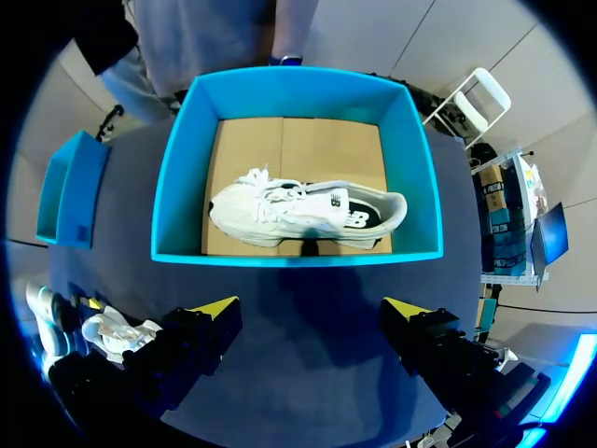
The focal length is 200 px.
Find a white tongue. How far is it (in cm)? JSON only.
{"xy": [328, 205], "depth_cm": 24.5}
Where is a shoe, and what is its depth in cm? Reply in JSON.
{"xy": [262, 210], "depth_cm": 25.0}
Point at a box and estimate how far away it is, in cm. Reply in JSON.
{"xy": [262, 92], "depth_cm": 28.5}
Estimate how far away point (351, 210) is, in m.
0.310
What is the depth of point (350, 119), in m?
0.373
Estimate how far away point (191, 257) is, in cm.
18.3
